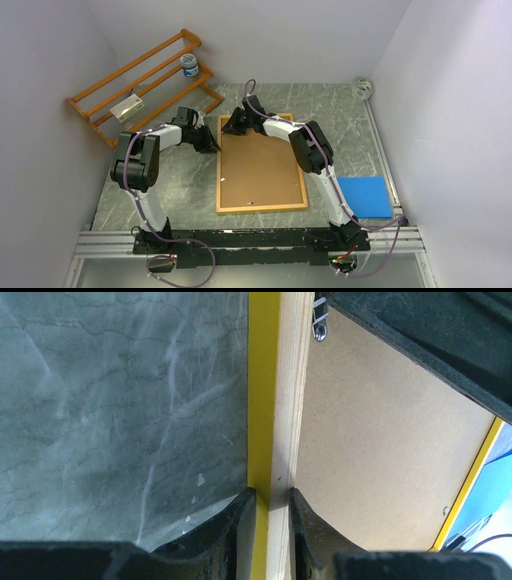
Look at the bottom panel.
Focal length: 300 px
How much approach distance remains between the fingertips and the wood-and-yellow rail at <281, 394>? Approximately 0.014 m
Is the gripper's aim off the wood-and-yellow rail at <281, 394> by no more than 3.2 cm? No
